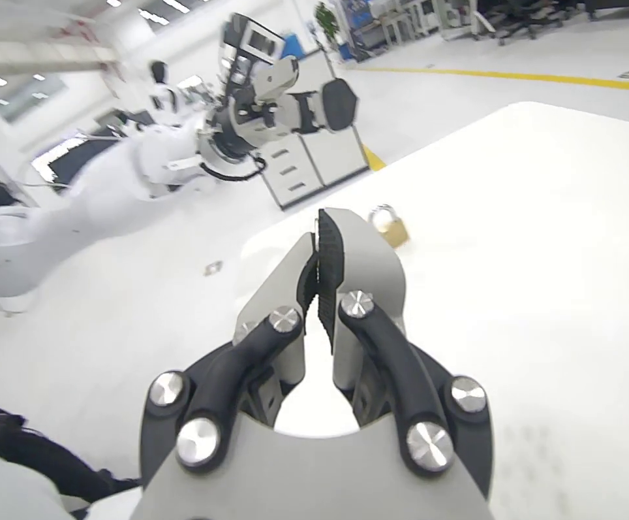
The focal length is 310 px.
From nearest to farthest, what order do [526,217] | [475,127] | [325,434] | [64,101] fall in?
[325,434] → [526,217] → [475,127] → [64,101]

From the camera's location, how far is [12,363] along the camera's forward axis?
2.55 meters

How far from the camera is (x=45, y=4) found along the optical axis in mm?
3843

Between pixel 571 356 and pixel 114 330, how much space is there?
2.66 m

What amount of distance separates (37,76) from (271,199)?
532.6 centimetres

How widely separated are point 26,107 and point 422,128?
627.0 cm

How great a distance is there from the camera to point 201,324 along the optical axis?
184.1cm

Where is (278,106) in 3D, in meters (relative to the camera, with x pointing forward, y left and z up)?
(0.316, 0.037, 0.164)

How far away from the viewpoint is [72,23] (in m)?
4.59

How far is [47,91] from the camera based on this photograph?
15.429 ft

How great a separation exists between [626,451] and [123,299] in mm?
3040

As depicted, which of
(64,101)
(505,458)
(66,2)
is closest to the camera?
(505,458)

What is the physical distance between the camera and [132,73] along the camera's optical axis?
5.41 m

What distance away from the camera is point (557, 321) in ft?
0.81

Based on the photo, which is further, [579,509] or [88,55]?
[88,55]

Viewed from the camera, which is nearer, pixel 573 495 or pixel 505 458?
pixel 573 495

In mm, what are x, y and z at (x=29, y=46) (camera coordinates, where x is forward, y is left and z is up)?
(4031, 4480, 3310)

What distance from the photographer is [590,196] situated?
320 millimetres

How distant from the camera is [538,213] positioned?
0.34 m

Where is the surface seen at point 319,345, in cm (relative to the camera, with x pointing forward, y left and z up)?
(34.2, -0.7, -9.1)

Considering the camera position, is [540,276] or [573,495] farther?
[540,276]

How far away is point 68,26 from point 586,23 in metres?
7.68

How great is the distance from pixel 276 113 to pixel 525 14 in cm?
540.7
